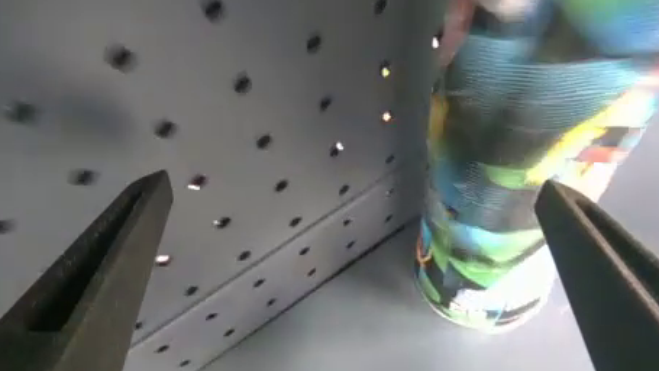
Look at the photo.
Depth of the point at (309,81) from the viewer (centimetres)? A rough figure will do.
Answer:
14 cm
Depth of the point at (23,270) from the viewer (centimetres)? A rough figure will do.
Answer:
12 cm
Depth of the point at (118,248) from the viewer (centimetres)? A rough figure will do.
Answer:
9 cm
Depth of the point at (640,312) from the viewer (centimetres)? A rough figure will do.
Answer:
8 cm
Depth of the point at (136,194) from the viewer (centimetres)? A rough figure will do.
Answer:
11 cm
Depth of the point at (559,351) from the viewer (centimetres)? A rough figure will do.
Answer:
22 cm
